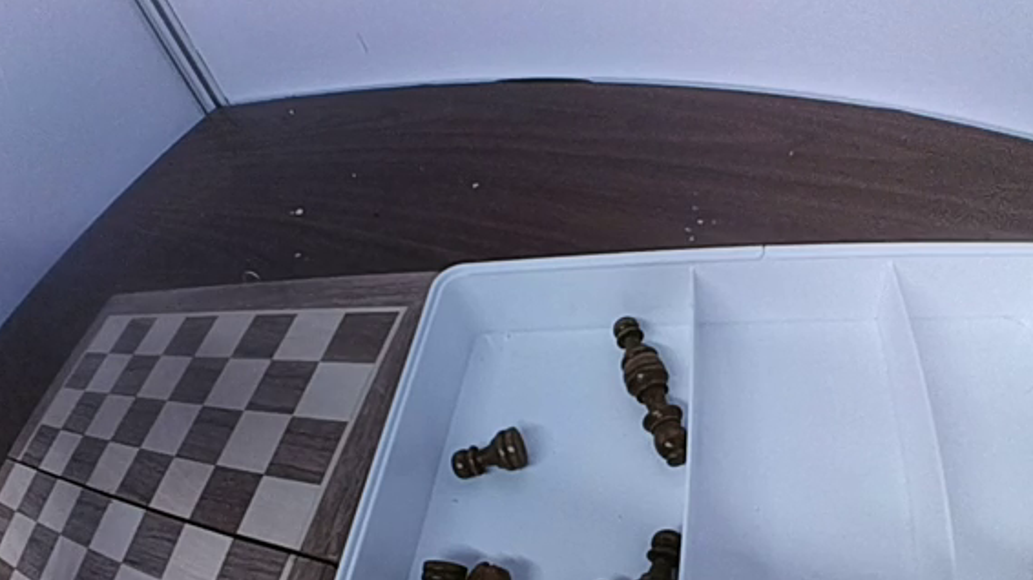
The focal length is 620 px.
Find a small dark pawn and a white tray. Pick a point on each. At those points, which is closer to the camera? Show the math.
Small dark pawn: at (506, 453), depth ≈ 22.6 cm
White tray: at (867, 389), depth ≈ 20.3 cm
Compare the depths: 20.3 < 22.6
Closer to the camera: white tray
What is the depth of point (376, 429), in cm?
23.9
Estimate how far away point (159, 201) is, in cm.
54.4
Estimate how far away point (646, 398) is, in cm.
22.5
